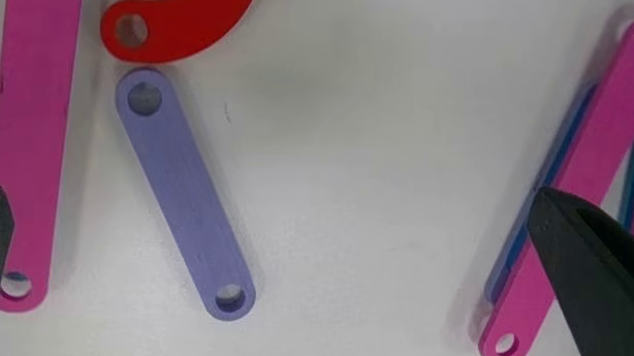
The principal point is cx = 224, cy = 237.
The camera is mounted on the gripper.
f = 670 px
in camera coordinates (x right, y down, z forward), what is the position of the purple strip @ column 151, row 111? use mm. (-22, -38, 202)
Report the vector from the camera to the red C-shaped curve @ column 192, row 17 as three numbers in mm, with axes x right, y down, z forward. (-9, -64, 192)
